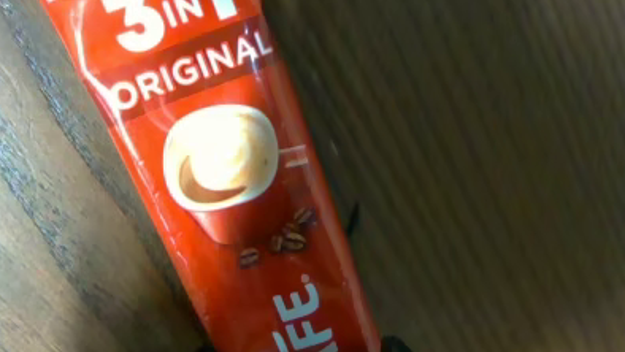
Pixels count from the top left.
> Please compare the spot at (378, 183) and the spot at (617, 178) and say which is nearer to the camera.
The spot at (378, 183)
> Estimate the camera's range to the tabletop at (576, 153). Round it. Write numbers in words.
Five inches
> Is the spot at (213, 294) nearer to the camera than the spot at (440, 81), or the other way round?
The spot at (213, 294)
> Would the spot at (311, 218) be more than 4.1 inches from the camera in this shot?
No
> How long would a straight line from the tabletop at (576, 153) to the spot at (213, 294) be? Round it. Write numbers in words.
Three inches
